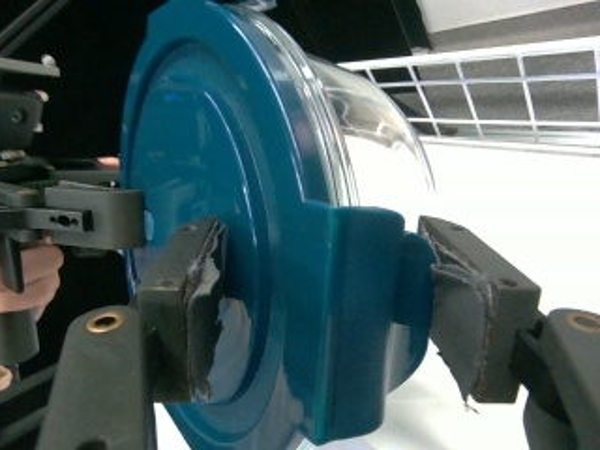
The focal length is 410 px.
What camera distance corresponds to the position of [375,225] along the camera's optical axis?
0.074 metres

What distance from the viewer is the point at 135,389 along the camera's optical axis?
0.050 meters

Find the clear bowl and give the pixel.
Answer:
(375,113)

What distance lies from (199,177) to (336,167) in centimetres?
4.8

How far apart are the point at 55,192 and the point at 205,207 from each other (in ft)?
0.301

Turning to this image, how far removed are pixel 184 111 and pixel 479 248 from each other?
0.090m

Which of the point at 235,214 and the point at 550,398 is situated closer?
the point at 550,398

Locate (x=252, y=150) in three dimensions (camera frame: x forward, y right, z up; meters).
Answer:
(0.089, -0.011, 0.016)

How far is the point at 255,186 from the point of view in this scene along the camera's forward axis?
0.088m

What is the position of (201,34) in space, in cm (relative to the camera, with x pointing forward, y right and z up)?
(10.1, -2.5, 4.8)

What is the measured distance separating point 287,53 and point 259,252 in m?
0.045

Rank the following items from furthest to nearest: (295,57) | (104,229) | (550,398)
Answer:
(104,229) → (295,57) → (550,398)

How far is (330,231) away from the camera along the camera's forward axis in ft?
0.230

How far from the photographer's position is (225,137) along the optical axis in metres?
0.096

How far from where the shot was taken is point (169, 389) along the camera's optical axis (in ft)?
0.218

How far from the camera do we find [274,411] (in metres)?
0.089

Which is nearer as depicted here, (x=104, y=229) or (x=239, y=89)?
(x=239, y=89)

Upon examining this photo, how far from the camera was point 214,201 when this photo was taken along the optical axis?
10.4 centimetres
